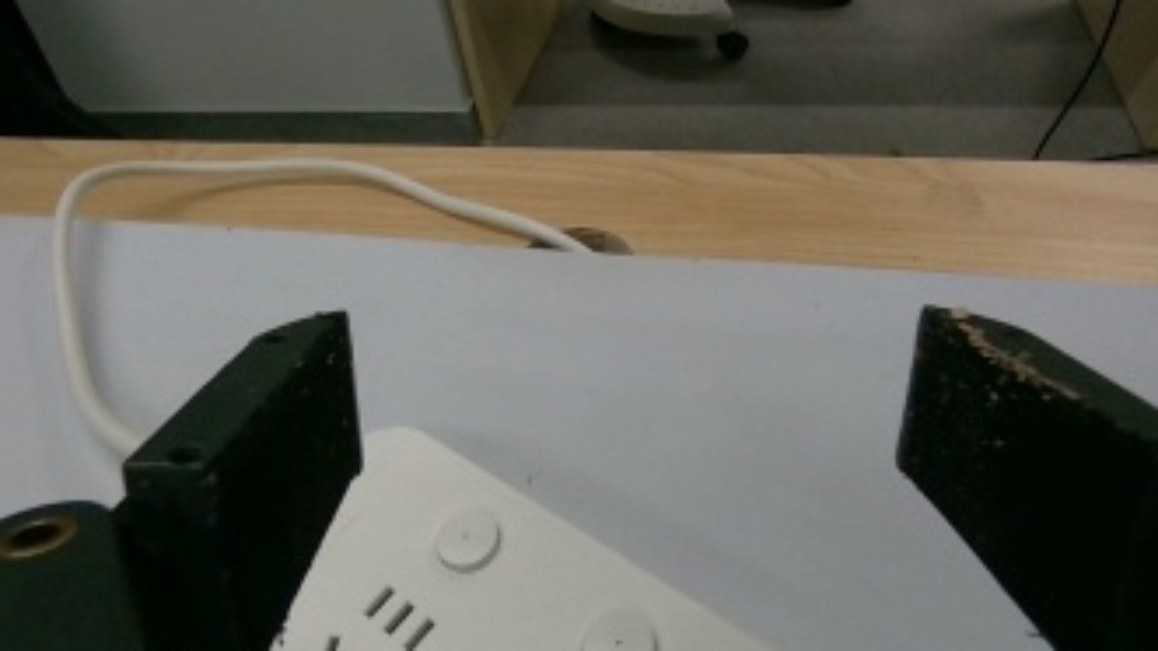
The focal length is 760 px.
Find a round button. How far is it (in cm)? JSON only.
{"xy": [620, 635], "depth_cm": 15.0}
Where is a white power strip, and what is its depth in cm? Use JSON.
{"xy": [484, 645], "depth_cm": 15.5}
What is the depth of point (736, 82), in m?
1.555
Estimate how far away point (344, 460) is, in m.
0.097
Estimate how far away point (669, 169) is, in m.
0.356
